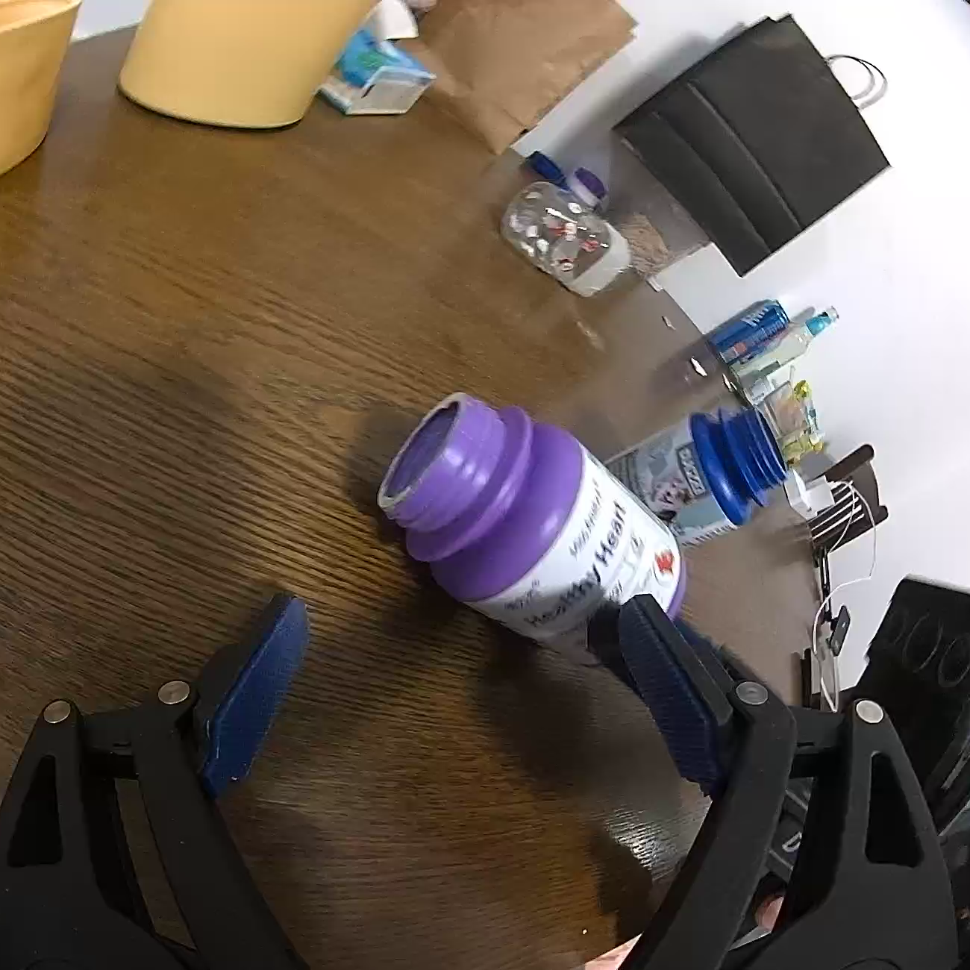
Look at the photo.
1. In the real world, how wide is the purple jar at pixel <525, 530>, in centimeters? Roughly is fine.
8 cm
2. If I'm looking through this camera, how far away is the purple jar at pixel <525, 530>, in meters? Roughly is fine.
0.12 m
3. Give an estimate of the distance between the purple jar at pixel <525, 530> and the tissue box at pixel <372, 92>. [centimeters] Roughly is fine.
36 cm
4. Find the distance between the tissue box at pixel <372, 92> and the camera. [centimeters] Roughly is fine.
26 cm
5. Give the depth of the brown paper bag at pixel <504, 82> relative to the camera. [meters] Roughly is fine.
0.38 m
